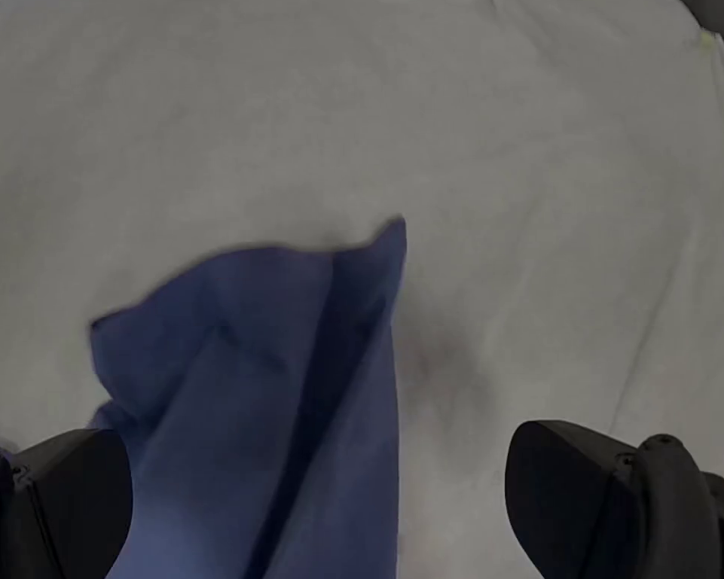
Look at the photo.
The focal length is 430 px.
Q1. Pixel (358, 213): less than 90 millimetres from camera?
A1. no

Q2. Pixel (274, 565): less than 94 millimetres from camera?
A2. no

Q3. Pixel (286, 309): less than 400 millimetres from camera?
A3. yes

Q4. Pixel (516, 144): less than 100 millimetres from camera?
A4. no

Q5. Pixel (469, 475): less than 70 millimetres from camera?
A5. no

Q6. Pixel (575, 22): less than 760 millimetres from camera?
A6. yes

